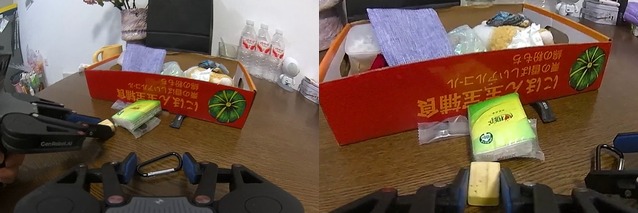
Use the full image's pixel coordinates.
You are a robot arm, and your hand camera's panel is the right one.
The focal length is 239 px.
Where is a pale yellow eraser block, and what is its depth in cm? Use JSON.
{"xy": [483, 183], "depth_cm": 15.0}
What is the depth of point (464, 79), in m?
0.21
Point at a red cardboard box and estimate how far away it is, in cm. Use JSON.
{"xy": [454, 92], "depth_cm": 21.9}
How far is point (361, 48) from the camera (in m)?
0.26
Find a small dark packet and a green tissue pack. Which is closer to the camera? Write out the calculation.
Small dark packet: at (545, 111), depth: about 24.8 cm
Green tissue pack: at (501, 128), depth: about 19.3 cm
Compare the depths: 19.3 < 24.8
Closer: green tissue pack
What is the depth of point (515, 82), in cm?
24.0
